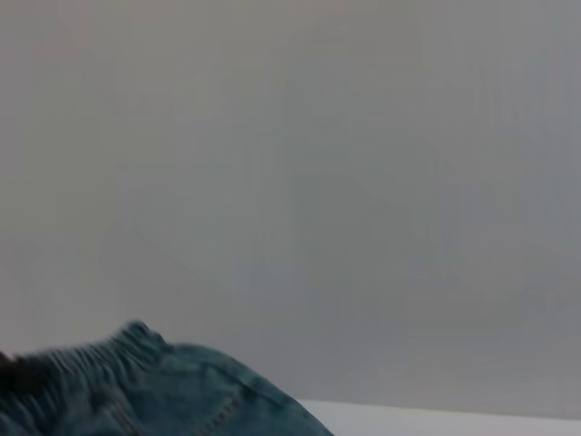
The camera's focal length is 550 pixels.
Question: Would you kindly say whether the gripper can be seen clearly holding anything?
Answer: No, no grip is clearly visible.

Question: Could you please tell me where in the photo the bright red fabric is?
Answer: The fabric is actually blue, at the lower left.

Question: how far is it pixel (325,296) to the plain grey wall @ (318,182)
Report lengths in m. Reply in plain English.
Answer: It comes to 0.098 metres.

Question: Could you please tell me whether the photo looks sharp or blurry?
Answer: It looks rather blurry.

